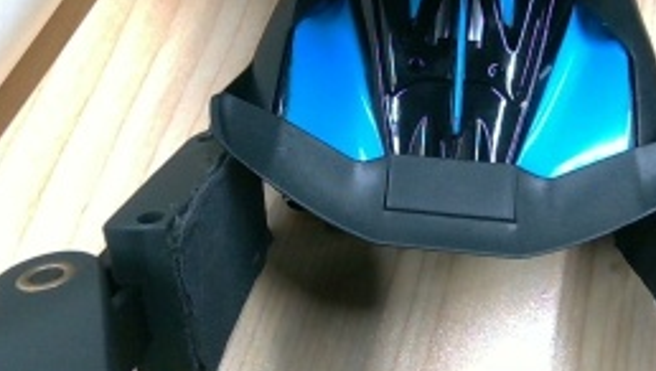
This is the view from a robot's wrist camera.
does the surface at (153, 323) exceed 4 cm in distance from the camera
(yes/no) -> Yes.
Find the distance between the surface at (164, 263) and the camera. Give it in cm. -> About 6.9 cm.
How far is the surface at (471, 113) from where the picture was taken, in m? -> About 0.075 m.
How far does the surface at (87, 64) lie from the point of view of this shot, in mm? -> About 129 mm.
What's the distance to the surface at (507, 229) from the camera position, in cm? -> About 6.4 cm.
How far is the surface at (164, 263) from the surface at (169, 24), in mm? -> About 80 mm.
